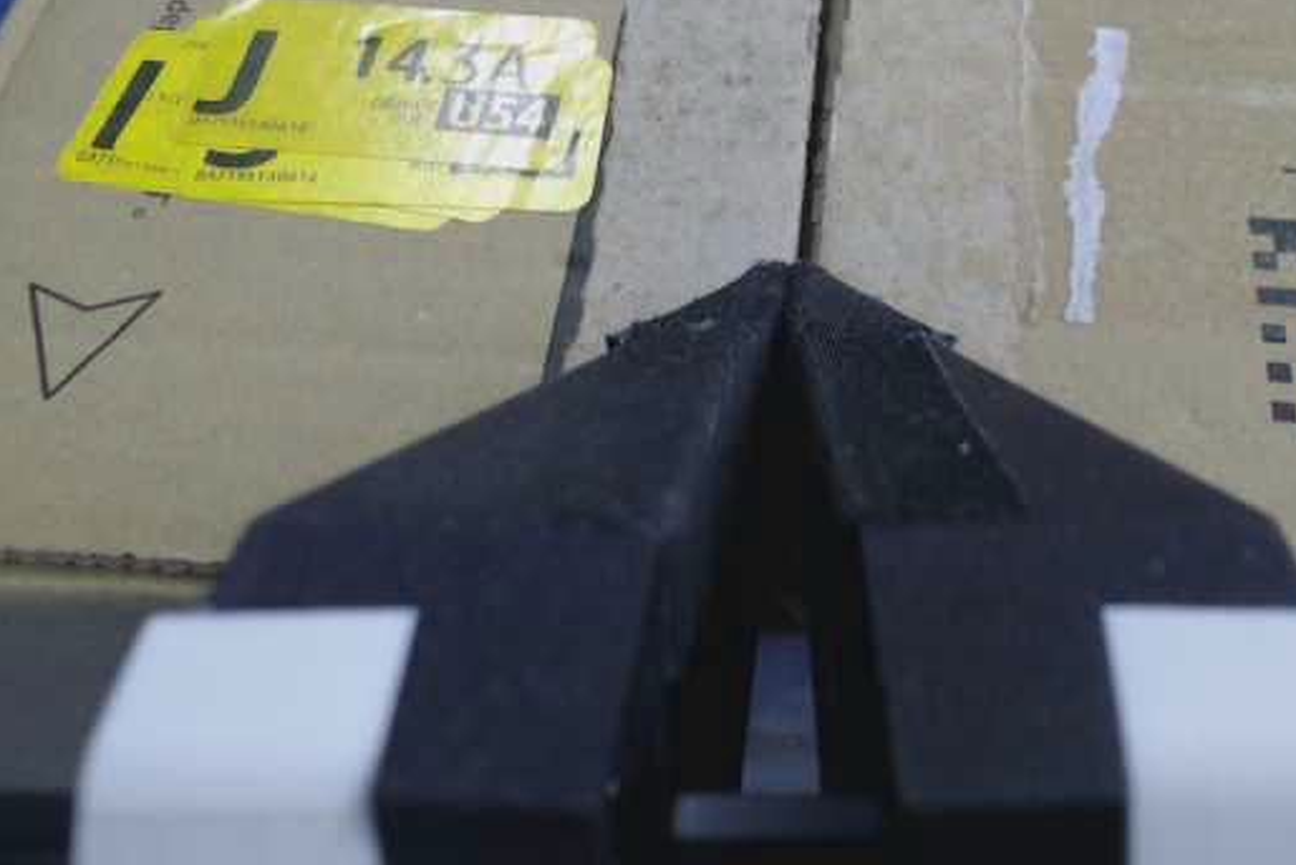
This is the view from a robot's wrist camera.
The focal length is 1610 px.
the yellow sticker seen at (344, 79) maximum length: 0.05 metres
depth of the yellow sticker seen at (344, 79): 0.20 metres
